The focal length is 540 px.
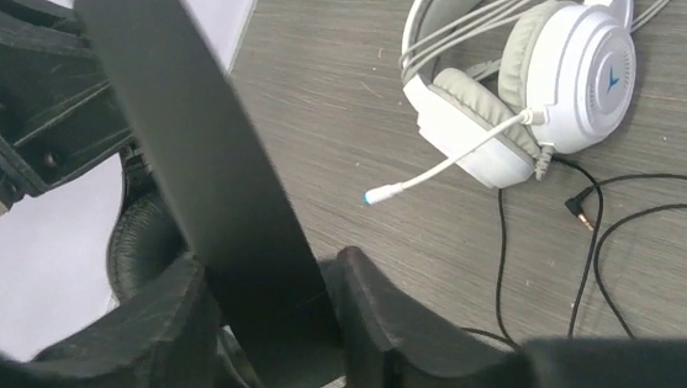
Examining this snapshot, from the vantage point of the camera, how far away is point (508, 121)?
0.343 m

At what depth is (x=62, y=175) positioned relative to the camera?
0.676 ft

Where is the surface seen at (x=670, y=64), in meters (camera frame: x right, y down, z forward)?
(0.227, -0.091, 0.395)

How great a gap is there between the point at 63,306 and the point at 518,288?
62.8 cm

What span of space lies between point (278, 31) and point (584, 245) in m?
0.447

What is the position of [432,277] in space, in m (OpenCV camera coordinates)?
(0.075, 0.073, 0.472)

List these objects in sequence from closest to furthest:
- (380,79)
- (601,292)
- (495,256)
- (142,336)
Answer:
(142,336)
(601,292)
(495,256)
(380,79)

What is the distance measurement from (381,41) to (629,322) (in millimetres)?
345

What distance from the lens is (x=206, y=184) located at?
0.369ft

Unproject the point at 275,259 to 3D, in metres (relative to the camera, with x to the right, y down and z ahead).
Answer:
(-0.015, 0.014, 0.116)

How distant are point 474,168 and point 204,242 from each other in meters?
0.299

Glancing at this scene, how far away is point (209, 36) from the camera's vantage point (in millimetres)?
772

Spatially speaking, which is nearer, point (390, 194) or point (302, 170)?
point (390, 194)

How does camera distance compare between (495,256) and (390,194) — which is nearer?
(390,194)

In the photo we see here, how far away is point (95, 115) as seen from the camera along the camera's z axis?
0.203 meters

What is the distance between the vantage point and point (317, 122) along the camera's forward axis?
0.597m

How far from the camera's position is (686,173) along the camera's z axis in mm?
375

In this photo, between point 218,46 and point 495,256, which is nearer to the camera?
point 495,256

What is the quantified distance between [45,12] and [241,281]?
0.157 metres

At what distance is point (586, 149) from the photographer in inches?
16.44

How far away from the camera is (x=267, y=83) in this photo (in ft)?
2.192

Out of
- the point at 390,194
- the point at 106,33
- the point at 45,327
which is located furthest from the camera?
the point at 45,327

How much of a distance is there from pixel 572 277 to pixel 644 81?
15.0 cm
